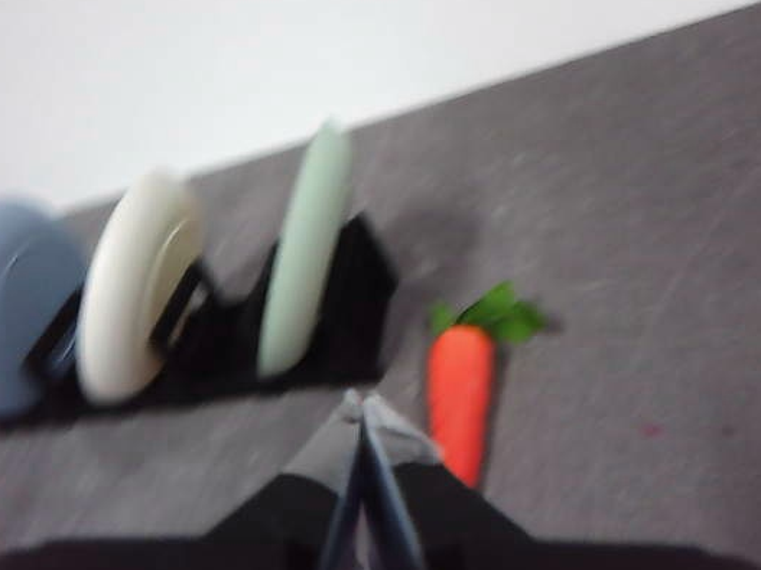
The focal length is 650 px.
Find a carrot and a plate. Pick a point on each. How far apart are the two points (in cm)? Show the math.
Carrot: pixel (462, 351), depth ≈ 41.9 cm
Plate: pixel (148, 246), depth ≈ 45.9 cm
Gap in the image plane ≈ 22.7 cm
Depth gap = 45.9 - 41.9 = 4.0 cm
Distance = √(gap in the image plane² + depth gap²) = √(22.7² + 4.0²) = 23.0 cm
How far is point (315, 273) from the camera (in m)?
0.403
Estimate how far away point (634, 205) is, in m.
0.507
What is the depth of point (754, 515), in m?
0.312
